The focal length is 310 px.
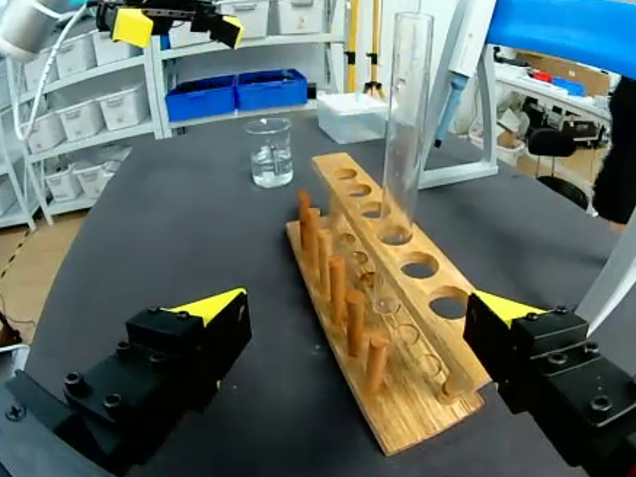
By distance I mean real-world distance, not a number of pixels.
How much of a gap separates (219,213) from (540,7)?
0.429 m

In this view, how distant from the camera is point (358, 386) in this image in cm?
17.9

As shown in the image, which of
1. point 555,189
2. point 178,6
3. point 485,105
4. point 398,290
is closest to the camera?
point 398,290

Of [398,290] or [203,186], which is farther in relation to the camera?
[203,186]

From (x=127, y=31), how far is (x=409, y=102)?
0.201 metres

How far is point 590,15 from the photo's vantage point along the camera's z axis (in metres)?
0.121

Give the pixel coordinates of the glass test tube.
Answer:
(405, 111)

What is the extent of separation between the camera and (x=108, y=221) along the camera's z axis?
365 millimetres

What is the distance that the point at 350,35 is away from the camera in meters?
1.442

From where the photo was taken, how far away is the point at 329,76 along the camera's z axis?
6.719 feet

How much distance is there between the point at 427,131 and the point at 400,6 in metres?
2.366

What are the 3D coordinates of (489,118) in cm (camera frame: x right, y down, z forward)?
(24.2, -16.5, 36.1)

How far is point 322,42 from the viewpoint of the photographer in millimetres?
1961

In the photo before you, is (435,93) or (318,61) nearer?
(435,93)

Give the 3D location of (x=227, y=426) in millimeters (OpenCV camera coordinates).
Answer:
(-63, 127, 170)

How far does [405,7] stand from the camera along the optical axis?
190.9 cm

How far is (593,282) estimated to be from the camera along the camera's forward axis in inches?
8.64

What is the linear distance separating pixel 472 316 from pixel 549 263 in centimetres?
24.2
